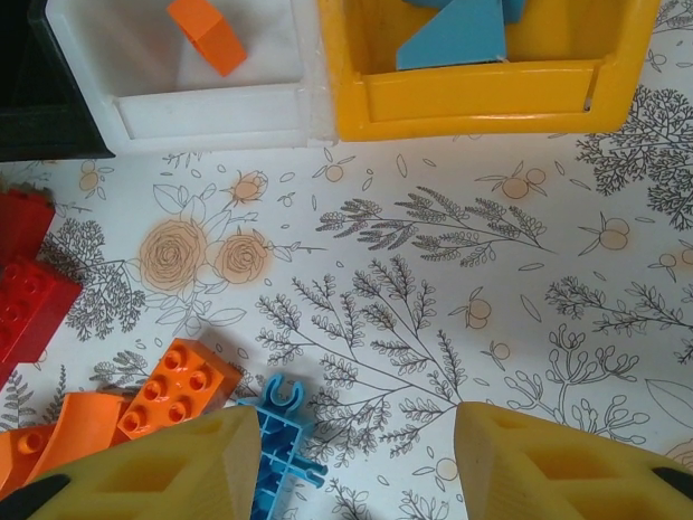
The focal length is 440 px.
lens-to-point [489, 304] distance	196mm
the orange-yellow bin at [483, 96] camera depth	177mm
camera-to-orange lego at [207, 29] distance	227mm
dist the orange studded brick at [176, 387] to the orange-yellow bin at [483, 96]	183mm
the orange studded brick at [176, 387] depth estimate	197mm
farther of point [484, 380] and point [319, 201]	Point [319, 201]
depth of point [496, 352]	190mm
